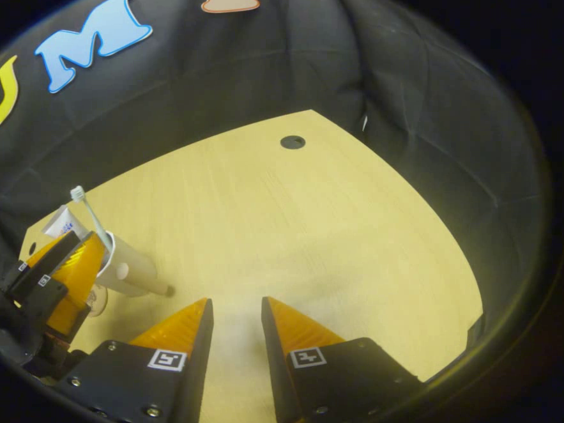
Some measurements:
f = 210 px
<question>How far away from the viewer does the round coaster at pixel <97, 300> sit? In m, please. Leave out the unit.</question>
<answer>0.214</answer>
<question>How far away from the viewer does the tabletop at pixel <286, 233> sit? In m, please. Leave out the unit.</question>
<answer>0.301</answer>
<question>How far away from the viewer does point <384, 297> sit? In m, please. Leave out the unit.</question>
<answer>0.230</answer>
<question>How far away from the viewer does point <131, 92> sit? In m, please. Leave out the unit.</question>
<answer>0.319</answer>
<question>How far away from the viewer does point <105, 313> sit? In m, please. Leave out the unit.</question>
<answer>0.204</answer>
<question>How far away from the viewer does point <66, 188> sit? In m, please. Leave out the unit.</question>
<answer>0.393</answer>
